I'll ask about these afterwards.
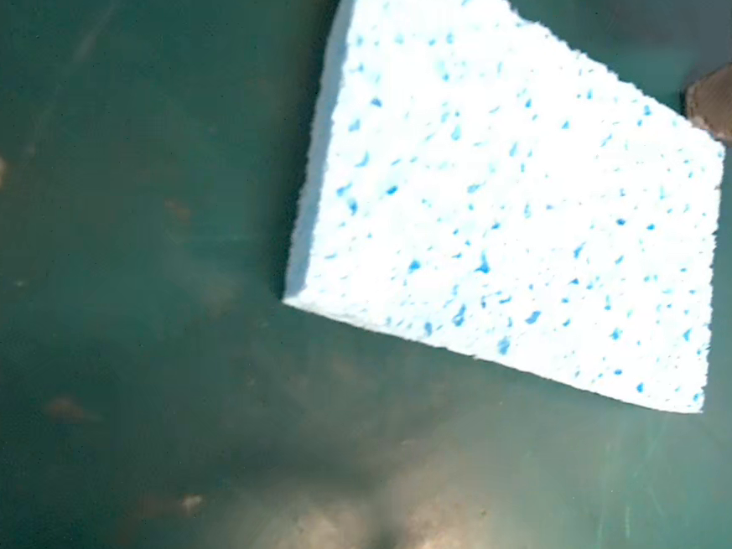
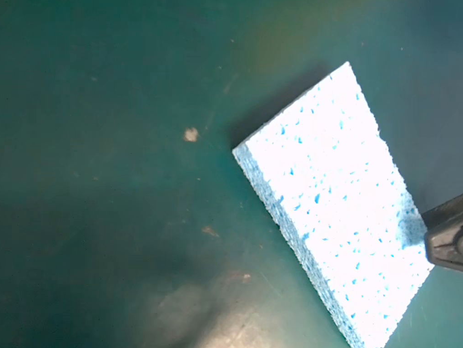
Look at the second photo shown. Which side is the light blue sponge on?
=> right
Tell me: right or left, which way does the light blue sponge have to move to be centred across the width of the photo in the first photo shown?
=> left
